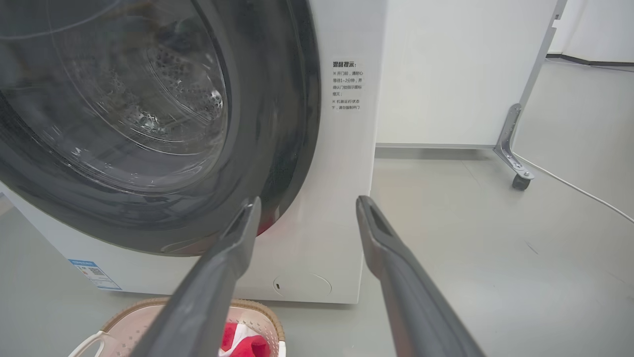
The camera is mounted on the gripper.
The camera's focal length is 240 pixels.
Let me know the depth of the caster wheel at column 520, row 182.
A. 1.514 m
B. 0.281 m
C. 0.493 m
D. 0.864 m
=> D
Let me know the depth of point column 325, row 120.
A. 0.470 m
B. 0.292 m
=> B
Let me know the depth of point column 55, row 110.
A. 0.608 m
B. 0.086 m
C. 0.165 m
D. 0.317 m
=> D
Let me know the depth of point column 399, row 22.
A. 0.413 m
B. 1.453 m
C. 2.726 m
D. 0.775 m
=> D
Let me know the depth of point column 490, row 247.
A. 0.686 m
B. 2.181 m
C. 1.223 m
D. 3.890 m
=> A
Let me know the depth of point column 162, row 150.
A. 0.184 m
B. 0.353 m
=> B
